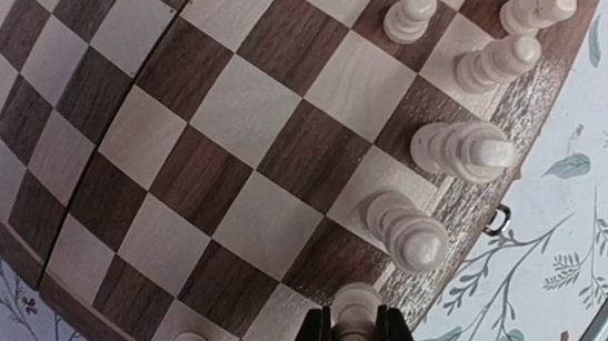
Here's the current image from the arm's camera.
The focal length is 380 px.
> Is the pointing axis of your fingers within 50 mm of the pale pawn @ (416, 242)? Return a boolean.
true
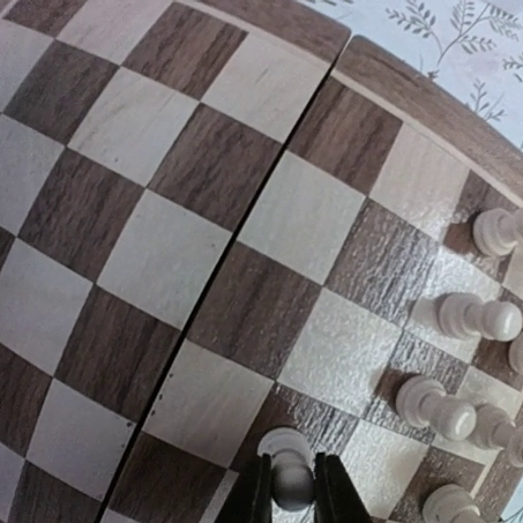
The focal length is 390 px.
> Is the pointing axis of your fingers within 40 mm of the pale pawn @ (499, 230)? Return a boolean.
false
